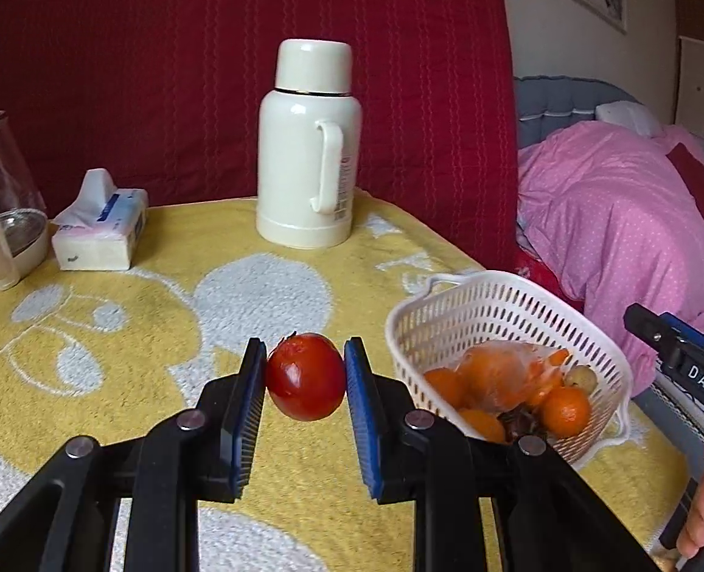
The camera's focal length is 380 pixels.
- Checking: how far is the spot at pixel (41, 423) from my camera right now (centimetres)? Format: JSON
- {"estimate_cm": 18.8}
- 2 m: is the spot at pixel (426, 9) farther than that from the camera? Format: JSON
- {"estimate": false}
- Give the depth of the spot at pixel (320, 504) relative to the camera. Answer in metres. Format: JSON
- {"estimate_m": 0.197}
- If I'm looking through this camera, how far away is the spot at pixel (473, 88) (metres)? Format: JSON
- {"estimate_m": 1.020}
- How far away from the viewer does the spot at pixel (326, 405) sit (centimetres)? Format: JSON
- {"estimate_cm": 11.9}
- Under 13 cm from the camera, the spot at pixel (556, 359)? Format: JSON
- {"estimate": false}
